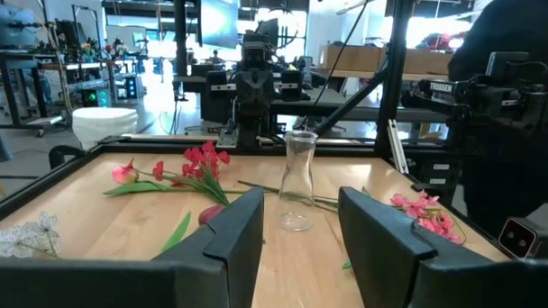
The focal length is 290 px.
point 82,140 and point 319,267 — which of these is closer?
point 319,267

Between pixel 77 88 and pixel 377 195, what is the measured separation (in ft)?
16.058

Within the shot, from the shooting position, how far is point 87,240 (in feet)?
1.289

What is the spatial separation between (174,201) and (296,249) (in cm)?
23.9

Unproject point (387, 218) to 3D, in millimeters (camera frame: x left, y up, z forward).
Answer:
(-30, -17, 78)

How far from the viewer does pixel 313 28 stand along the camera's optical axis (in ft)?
15.539

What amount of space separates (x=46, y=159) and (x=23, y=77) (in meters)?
1.608

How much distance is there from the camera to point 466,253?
2.37 inches

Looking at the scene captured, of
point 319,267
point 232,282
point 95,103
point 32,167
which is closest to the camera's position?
point 232,282

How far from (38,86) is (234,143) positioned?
441.2 cm

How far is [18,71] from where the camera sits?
366.8 centimetres

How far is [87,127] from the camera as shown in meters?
2.247

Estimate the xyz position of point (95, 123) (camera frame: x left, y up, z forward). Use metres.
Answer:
(1.372, 0.233, 2.240)

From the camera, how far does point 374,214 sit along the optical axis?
0.264ft

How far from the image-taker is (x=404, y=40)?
705 mm

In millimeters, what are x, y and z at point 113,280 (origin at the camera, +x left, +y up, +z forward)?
(19, -15, 35)

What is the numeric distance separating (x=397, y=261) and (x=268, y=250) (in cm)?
34.4

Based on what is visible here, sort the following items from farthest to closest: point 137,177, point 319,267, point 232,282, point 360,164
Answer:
point 360,164 > point 137,177 > point 319,267 > point 232,282

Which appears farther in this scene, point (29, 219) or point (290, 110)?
point (290, 110)

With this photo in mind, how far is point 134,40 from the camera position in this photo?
4.654 metres

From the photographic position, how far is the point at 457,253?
0.197ft

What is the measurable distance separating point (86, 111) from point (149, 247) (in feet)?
8.161

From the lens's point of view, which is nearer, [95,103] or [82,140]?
[82,140]
